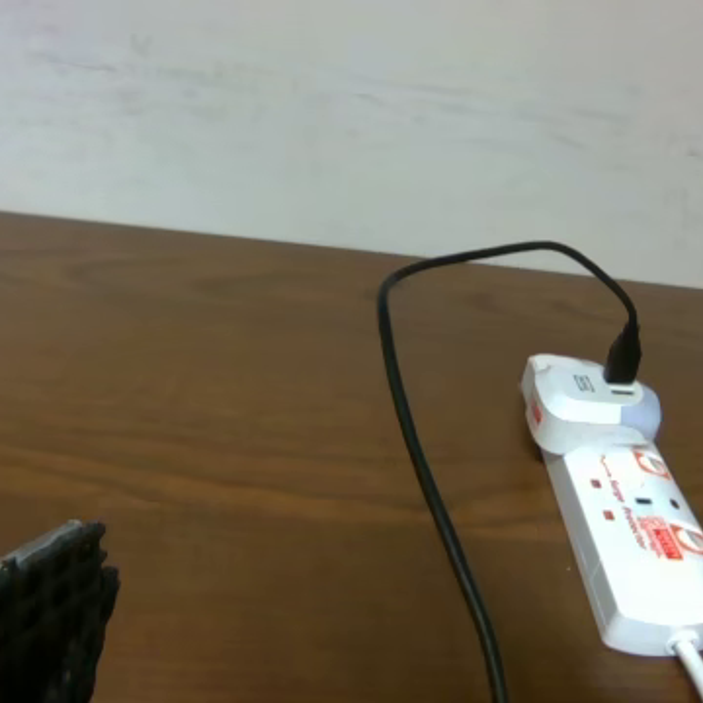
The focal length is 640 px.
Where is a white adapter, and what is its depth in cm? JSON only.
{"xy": [655, 584], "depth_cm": 28.4}
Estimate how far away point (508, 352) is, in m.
0.48
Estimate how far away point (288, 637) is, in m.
0.26
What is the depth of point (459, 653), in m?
0.26
